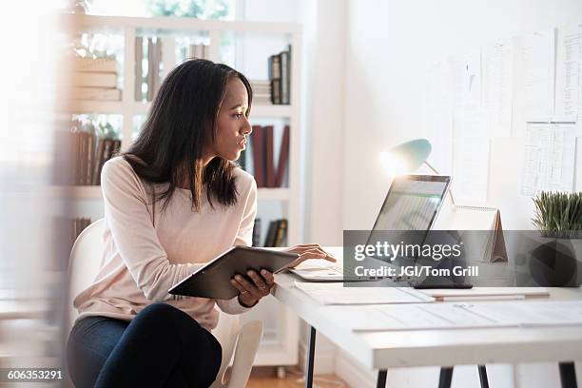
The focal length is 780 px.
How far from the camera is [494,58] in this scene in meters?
2.18

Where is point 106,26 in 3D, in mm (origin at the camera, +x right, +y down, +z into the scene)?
(-774, -706, 3291)

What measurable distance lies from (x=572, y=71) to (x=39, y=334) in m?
1.66

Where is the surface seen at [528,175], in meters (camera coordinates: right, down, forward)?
(0.61, -0.05, 2.00)

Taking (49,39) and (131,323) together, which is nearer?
(131,323)

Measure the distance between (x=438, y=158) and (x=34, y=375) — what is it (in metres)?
1.43

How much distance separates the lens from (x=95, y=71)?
3309 mm

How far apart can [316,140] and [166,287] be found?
5.90ft

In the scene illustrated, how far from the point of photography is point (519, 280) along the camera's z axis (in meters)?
1.75

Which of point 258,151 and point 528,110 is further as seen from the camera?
point 258,151

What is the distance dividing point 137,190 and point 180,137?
7.4 inches

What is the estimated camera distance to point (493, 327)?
1259 millimetres

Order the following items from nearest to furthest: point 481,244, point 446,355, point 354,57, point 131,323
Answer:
1. point 446,355
2. point 131,323
3. point 481,244
4. point 354,57

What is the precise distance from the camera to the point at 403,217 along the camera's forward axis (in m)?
2.07

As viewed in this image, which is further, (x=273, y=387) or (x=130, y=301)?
(x=273, y=387)

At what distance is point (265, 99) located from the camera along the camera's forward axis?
136 inches

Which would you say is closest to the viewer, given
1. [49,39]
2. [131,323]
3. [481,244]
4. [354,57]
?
[131,323]

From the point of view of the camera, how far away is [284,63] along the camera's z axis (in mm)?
3451

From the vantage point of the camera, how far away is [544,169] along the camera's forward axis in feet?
6.33

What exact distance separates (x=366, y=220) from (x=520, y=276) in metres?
1.48

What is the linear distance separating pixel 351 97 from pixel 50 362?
175 centimetres

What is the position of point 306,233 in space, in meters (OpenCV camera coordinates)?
(0.07, 0.19, 3.70)

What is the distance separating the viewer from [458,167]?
2.41 metres
